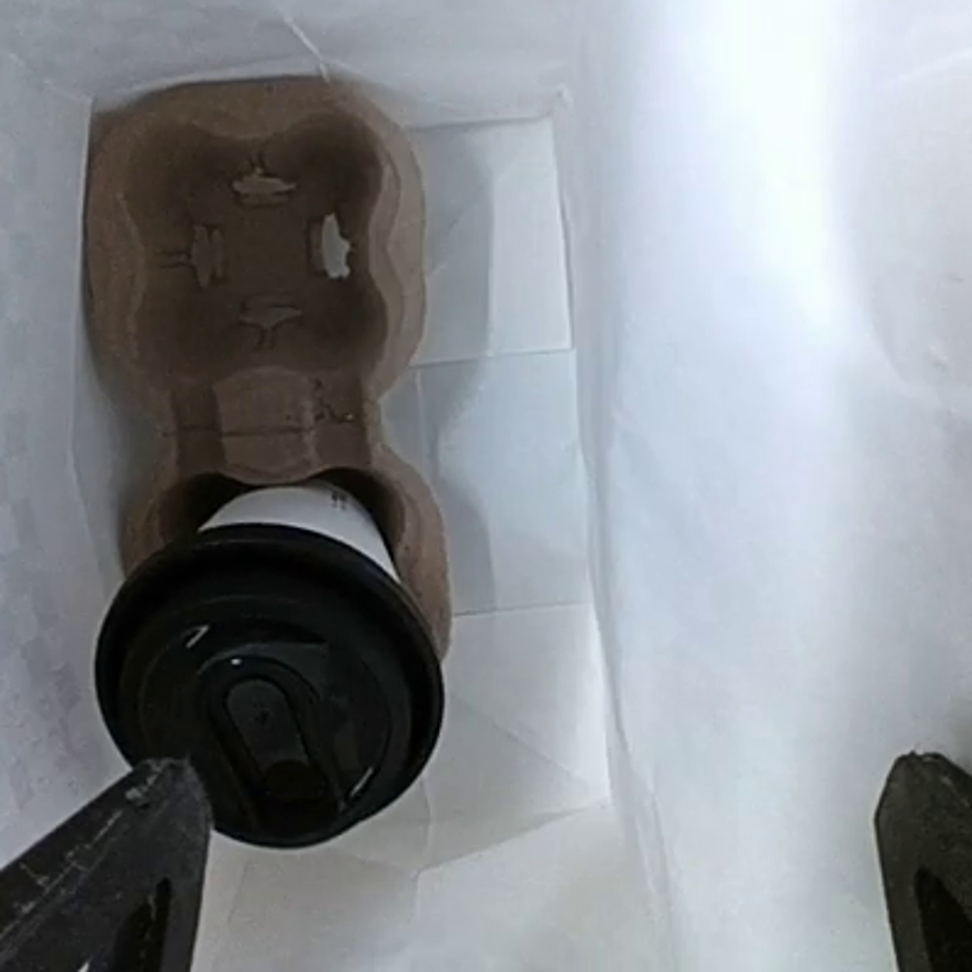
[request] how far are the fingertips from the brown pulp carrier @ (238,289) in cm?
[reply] 21.2 cm.
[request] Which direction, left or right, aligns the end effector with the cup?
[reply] Left.
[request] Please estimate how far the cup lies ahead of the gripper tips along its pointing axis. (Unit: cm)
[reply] 7.0 cm.
